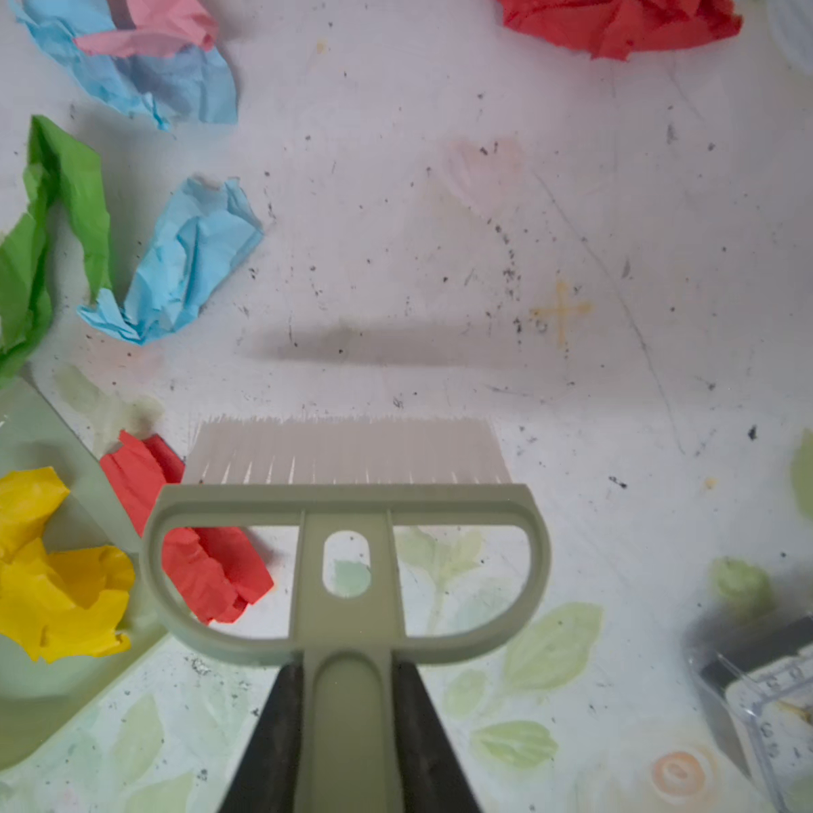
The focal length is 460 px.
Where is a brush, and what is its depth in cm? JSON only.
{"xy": [347, 503], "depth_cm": 10.5}
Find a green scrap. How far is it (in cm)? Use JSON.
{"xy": [40, 246], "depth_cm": 19.4}
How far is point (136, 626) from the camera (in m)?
0.216
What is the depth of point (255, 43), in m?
0.199
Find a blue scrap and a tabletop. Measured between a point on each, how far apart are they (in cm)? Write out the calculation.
Blue scrap: pixel (190, 259), depth ≈ 18.8 cm
Tabletop: pixel (484, 211), depth ≈ 19.8 cm
Difference across the image ≈ 12.7 cm
Depth difference = 19.8 - 18.8 = 1.0 cm
Straight-line distance = √(difference across the image² + depth difference²) = √(12.7² + 1.0²) = 12.7 cm
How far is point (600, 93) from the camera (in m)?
0.192
